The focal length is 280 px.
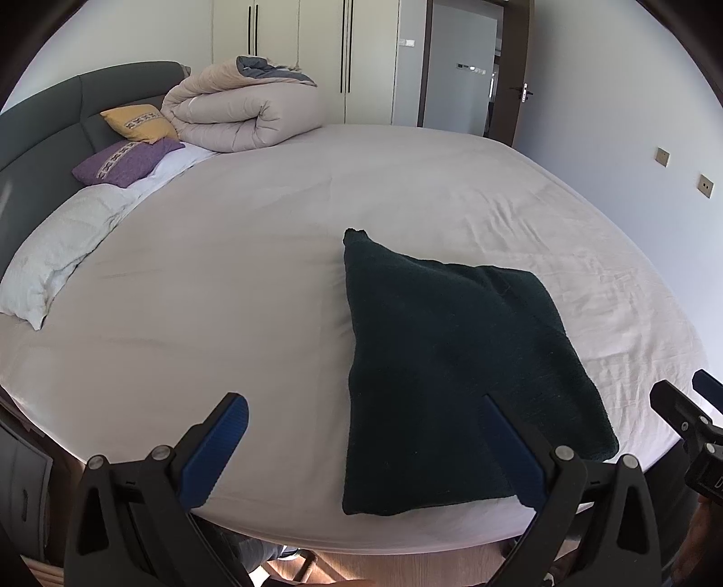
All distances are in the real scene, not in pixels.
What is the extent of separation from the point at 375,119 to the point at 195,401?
246.9 cm

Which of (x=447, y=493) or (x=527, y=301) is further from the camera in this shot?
(x=527, y=301)

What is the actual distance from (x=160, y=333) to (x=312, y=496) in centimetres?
25.6

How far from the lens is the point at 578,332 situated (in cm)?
28.6

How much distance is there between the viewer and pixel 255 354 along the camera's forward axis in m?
0.257

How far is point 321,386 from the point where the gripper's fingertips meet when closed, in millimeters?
114

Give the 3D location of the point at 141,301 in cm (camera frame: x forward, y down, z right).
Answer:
(31.1, -1.8, -32.3)

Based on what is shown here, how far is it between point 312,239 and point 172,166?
3.042ft

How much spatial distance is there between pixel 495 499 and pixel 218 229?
1.801ft

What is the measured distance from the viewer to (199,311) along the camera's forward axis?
297 millimetres

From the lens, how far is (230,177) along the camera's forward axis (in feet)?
2.191

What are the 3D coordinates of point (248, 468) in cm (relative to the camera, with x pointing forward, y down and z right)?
(17.8, 12.1, -8.8)

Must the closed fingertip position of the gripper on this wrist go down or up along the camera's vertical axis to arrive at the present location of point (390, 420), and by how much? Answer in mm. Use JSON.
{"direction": "down", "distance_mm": 47}

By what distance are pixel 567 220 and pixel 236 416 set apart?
80.4cm

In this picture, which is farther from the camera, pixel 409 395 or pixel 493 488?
pixel 409 395

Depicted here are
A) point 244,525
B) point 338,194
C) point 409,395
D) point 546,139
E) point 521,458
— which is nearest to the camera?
point 521,458

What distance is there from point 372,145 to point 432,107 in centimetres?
248.7

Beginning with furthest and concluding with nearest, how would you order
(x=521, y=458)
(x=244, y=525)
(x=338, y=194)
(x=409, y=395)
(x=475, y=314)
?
(x=338, y=194) > (x=475, y=314) > (x=409, y=395) > (x=244, y=525) > (x=521, y=458)

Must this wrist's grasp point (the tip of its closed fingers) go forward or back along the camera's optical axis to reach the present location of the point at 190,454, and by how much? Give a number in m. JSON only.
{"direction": "back", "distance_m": 0.065}

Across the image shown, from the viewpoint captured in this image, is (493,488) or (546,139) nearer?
(493,488)

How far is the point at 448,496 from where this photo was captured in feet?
0.515

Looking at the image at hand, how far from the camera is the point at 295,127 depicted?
1008 mm

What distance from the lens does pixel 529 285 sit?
32.2 centimetres

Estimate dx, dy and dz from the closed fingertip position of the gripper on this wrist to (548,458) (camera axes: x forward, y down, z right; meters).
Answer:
(-0.069, 0.010, 0.057)

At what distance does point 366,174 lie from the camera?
64.3 centimetres

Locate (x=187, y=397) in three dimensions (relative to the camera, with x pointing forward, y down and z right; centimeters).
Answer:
(21.7, 8.0, -16.6)

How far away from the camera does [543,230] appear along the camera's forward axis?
0.492 m
